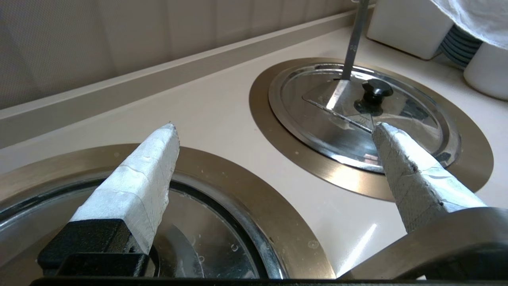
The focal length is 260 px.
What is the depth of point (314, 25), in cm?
51.4
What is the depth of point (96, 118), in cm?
27.6
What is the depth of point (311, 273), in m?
0.178
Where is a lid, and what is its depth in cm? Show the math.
Position in the image: (328, 109)
Edges: (269, 90), (459, 146)
Apparent size = √((459 − 269)² + (146 − 90)²) = 198 px
Real size ≈ 24.3 cm
Distance = focal length × real size / apparent size = 260 × 24.3 / 198 = 31.9 cm
